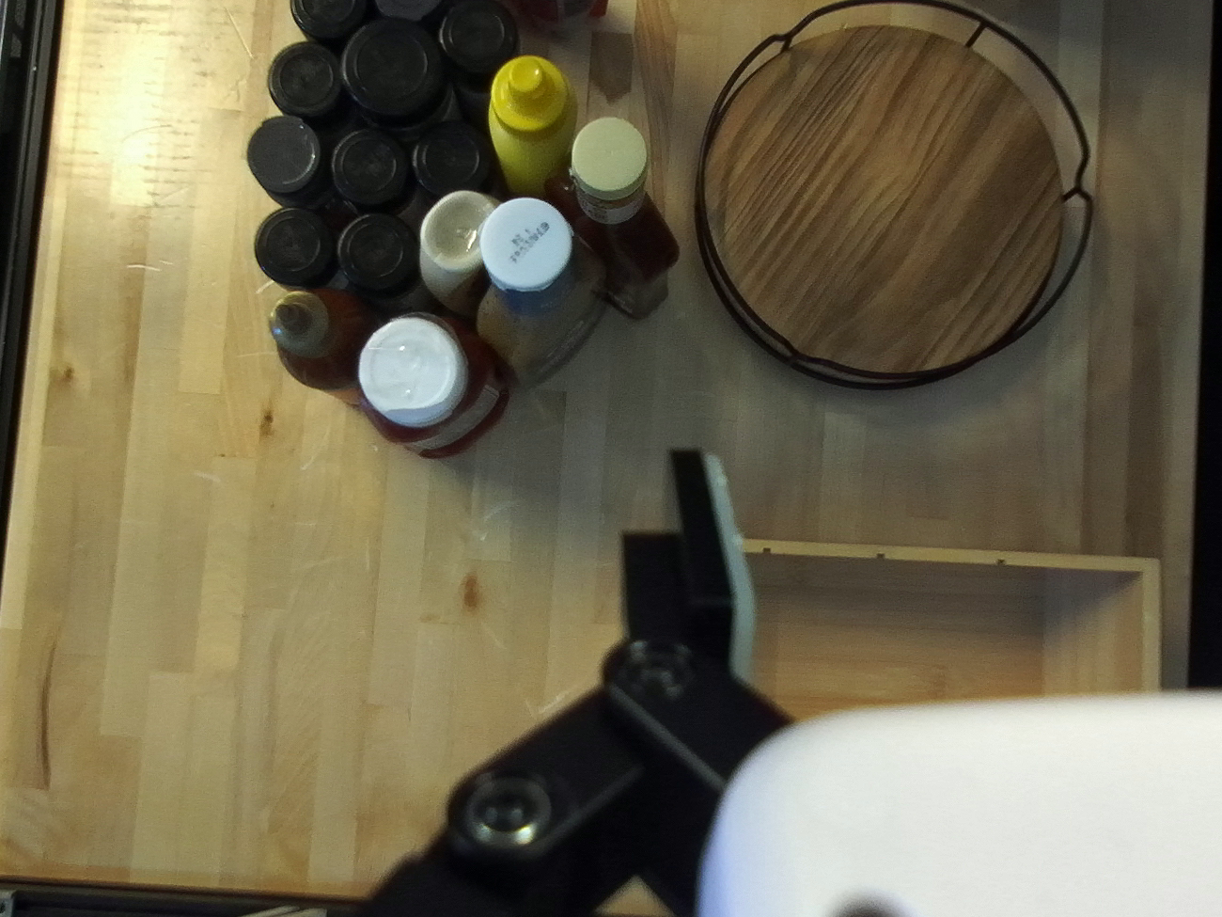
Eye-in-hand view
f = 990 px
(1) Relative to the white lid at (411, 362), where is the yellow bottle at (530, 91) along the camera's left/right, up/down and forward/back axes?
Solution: right 5.9cm; up 13.8cm; forward 0.7cm
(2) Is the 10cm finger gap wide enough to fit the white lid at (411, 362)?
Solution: yes
